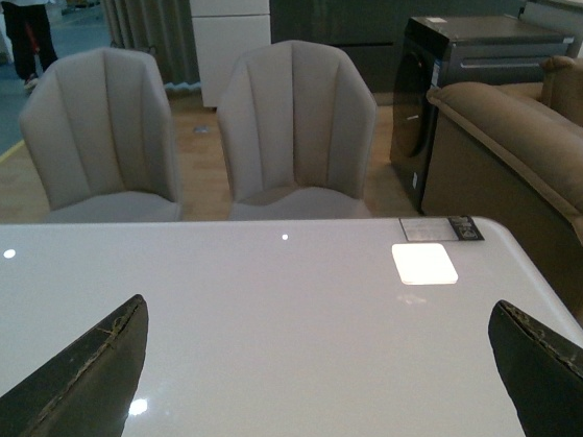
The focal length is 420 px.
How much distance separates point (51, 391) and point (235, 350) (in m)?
0.492

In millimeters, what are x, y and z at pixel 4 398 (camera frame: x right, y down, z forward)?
(-46, 29, 66)

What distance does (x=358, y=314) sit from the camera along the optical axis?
0.593 meters

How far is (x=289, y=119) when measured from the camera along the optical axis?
49.25 inches

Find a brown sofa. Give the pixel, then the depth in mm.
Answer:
[534, 163], 1134 mm

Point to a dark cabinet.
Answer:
(450, 80)

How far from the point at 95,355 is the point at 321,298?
557 millimetres

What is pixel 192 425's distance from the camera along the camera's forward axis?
0.449m

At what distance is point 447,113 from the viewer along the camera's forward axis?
1618mm

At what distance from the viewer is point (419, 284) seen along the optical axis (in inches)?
25.39

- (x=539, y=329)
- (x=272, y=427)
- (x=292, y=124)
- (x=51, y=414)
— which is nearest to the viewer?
(x=51, y=414)

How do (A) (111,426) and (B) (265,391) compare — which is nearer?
(A) (111,426)

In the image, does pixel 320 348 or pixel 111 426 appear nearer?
pixel 111 426

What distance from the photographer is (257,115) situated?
1.225 meters

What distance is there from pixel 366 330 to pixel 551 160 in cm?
83.7

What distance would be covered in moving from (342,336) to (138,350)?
0.495 meters

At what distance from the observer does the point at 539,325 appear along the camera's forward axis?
0.089 metres

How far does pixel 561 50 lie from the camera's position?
1729mm

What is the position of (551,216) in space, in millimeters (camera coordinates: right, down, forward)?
(684, -5, 1098)
